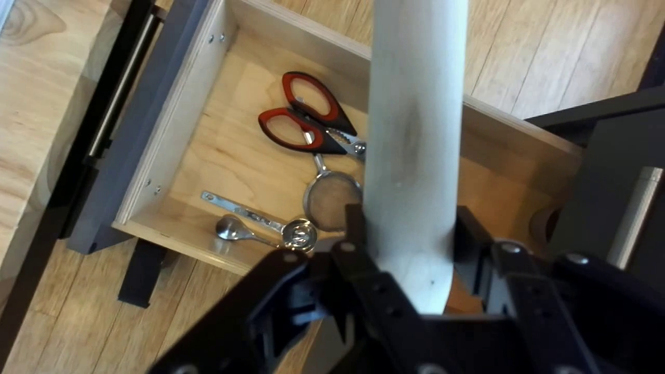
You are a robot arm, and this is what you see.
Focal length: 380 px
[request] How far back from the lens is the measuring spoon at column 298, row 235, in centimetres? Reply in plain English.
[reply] The depth of the measuring spoon at column 298, row 235 is 47 cm.
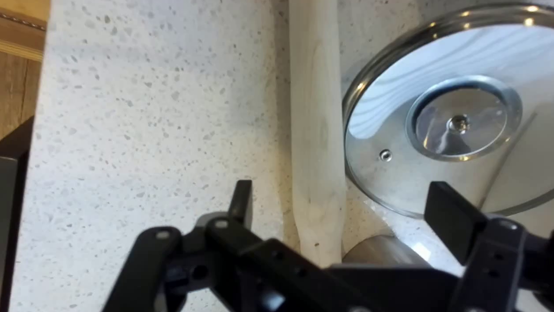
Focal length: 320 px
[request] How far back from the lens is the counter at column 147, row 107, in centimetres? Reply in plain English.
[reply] The depth of the counter at column 147, row 107 is 20 cm.
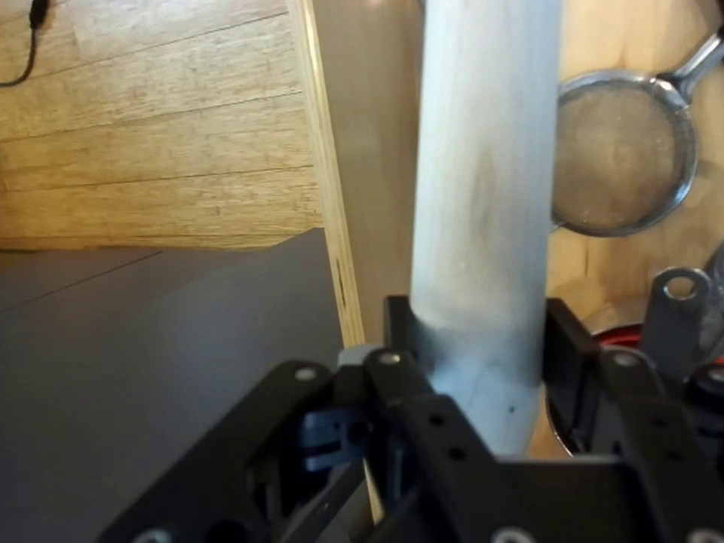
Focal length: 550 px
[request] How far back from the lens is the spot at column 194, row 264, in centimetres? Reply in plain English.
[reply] The depth of the spot at column 194, row 264 is 104 cm.
